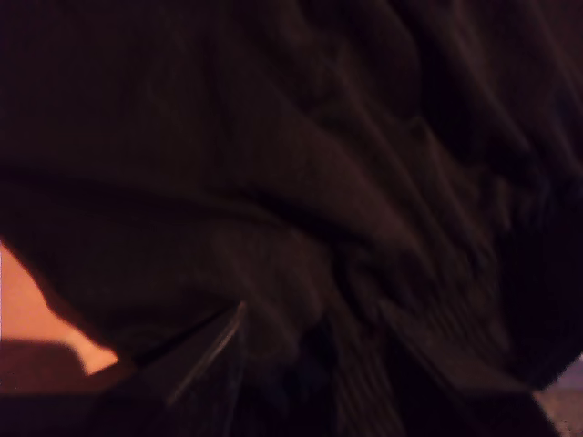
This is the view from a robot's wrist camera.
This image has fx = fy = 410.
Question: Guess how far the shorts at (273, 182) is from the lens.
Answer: 0.177 m

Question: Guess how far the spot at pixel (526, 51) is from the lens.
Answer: 0.235 m

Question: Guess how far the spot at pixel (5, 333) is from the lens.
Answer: 0.145 m

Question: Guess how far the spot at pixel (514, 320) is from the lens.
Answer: 0.206 m

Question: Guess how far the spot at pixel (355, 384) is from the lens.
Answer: 0.179 m

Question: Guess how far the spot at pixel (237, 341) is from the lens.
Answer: 0.116 m

